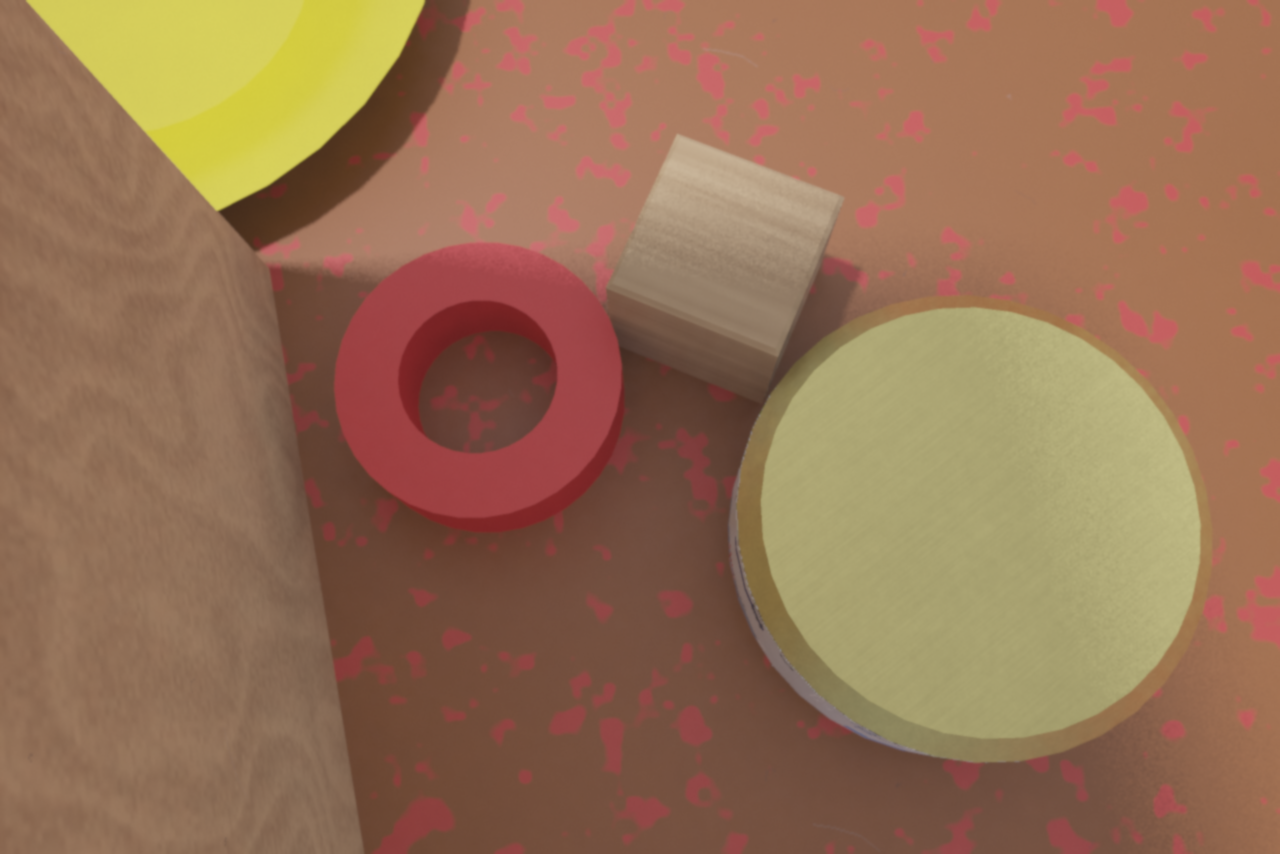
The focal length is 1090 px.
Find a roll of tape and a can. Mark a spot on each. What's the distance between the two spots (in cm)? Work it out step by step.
Roll of tape: pixel (449, 314), depth ≈ 22.4 cm
Can: pixel (970, 531), depth ≈ 19.1 cm
Difference in the image plane ≈ 10.6 cm
Depth difference = 22.4 − 19.1 = 3.3 cm
Distance = √(difference in the image plane² + depth difference²) = √(10.6² + 3.3²) = 11.1 cm
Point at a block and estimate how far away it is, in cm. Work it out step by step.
Pixel: (720, 267)
Edges: (675, 368), (758, 165)
Apparent size = √((758 − 675)² + (368 − 165)²) = 219 px
Physical size ≈ 4.5 cm
Distance = focal length × physical size / apparent size = 1090 × 4.5 / 219 = 22.4 cm
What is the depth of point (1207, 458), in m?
0.23
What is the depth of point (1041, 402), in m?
0.20
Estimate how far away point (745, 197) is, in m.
0.21
